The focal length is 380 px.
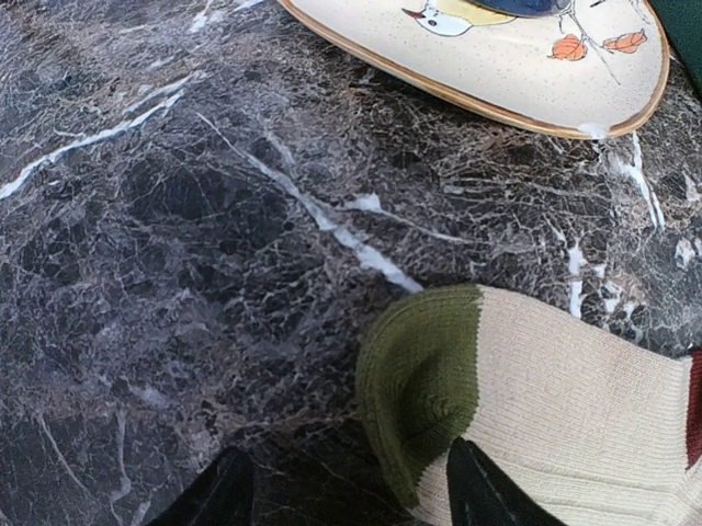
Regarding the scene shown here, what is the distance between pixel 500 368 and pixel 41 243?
0.185 m

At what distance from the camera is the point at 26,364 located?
0.114 meters

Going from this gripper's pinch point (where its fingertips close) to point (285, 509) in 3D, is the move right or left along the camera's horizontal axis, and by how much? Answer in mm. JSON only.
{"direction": "left", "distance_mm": 20}

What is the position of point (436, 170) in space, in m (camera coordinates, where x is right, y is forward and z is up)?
(0.033, 0.128, 0.033)

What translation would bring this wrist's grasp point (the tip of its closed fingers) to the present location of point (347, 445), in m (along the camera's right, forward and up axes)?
(-0.001, 0.018, -0.004)

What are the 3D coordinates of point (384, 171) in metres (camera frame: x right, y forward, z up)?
(0.015, 0.128, 0.032)

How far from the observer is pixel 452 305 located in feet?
0.371

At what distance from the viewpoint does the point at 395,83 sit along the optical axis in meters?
0.137

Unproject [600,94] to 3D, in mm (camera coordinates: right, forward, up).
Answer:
(106, 119, 70)

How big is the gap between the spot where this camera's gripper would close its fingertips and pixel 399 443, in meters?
0.021

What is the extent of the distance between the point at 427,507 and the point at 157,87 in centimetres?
19.4

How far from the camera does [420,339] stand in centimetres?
11.0

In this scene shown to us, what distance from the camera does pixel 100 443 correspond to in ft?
0.354

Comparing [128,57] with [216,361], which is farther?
[128,57]

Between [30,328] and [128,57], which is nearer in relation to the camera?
[30,328]

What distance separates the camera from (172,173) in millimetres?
130

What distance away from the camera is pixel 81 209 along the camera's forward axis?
5.05 inches

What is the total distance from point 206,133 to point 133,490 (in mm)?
137

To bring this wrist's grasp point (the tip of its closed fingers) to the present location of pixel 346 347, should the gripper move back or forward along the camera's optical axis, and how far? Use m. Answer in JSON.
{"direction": "forward", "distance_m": 0.025}

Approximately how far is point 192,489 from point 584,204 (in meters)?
0.155

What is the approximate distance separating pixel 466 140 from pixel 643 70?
0.099 meters

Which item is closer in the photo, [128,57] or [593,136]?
[593,136]

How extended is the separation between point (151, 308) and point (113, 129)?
83 mm

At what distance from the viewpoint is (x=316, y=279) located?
12.0cm

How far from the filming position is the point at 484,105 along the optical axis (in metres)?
0.101
